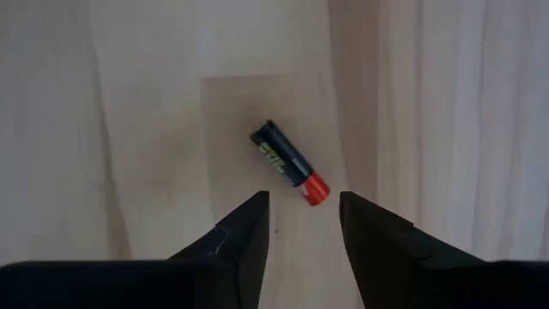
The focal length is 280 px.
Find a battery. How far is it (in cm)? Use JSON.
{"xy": [269, 140], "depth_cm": 13.1}
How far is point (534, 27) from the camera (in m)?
0.152
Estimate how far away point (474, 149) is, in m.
0.159
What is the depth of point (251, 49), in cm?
13.5
